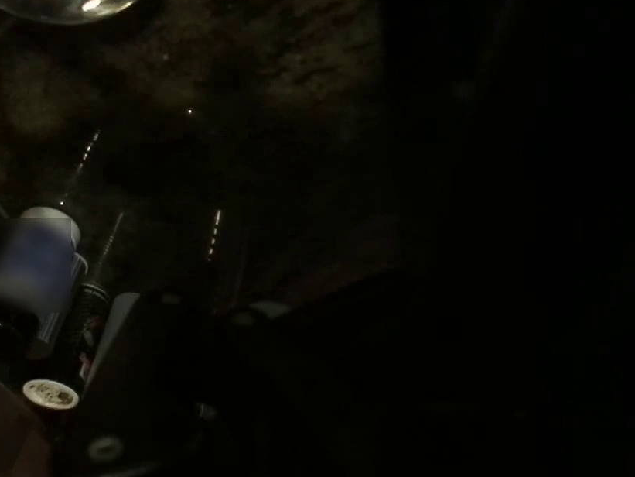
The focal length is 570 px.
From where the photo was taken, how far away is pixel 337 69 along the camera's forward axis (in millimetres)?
321

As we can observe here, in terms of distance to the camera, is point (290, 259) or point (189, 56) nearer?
point (189, 56)

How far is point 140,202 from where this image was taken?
1.299 ft

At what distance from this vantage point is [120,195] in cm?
39.1

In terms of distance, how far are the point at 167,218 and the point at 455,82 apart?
0.713ft

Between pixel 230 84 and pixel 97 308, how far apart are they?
230 mm

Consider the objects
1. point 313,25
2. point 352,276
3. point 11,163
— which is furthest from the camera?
point 352,276

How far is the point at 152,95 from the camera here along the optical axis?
1.094ft

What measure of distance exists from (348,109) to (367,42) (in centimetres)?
4.3

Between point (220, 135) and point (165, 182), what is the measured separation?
0.059 metres

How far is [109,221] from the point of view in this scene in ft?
1.346

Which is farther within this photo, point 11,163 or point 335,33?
point 11,163

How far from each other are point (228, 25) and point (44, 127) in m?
0.143

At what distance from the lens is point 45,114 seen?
34.3cm

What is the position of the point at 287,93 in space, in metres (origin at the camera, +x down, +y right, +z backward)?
(-0.086, -0.018, -0.332)

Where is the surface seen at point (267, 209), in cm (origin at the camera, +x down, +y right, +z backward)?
(-2.1, -3.5, -39.9)

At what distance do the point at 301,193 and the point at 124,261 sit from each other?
16.0 centimetres

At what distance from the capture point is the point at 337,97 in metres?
0.334

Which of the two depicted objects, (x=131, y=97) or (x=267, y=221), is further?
(x=267, y=221)

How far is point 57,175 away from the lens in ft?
1.241

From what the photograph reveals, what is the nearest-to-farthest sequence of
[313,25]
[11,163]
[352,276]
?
[313,25], [11,163], [352,276]

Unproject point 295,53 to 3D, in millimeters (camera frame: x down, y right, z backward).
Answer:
(-103, -12, -314)

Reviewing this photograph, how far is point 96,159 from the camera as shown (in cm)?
36.8
